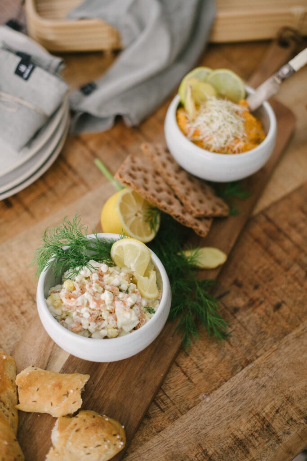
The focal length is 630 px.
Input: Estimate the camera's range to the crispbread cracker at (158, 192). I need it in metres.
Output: 0.650 m.
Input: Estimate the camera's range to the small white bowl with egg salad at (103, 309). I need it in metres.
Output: 0.531 m.
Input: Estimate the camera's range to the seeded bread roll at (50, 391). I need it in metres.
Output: 0.542 m.
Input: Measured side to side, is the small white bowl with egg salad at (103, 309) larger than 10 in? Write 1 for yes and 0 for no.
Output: 0
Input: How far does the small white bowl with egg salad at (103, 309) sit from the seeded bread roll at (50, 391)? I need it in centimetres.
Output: 8.6 cm.
